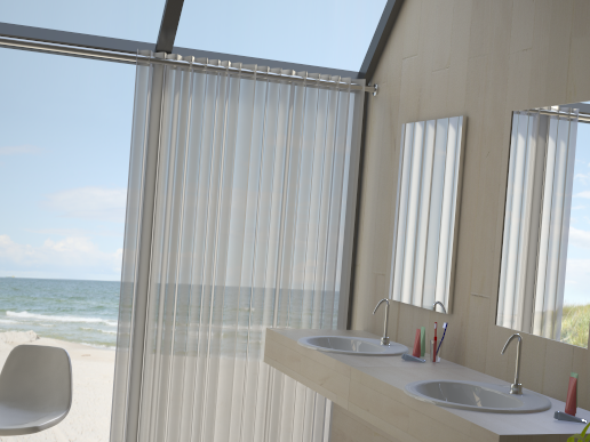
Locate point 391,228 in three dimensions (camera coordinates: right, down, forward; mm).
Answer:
(488, 40, 5078)

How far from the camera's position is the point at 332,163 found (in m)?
5.32

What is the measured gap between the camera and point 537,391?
12.1 feet

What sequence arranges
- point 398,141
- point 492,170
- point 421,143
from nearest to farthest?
point 492,170 < point 421,143 < point 398,141

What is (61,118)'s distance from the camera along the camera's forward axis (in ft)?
49.3

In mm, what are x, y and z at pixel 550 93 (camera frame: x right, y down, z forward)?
(959, -482, 3738)

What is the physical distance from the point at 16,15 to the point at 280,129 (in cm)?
1058

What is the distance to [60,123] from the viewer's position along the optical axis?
1502 cm

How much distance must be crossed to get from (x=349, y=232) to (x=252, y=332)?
0.73 metres

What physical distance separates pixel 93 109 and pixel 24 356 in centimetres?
1071

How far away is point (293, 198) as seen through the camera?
5.28 metres

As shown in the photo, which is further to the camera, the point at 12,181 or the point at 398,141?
the point at 12,181

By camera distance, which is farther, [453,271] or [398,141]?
[398,141]

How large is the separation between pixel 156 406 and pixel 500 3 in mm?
2587

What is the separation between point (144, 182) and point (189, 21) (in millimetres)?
10570

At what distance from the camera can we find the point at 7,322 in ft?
49.0

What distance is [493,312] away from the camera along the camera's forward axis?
403 cm

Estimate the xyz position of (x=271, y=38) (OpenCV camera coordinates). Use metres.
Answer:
(-0.34, -2.75, 15.36)

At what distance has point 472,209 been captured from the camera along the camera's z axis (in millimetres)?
4265

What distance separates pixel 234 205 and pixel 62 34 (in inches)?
45.9

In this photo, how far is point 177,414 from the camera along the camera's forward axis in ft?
16.8

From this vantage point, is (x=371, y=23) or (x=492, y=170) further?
(x=371, y=23)

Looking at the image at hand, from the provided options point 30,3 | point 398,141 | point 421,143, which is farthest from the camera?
point 30,3
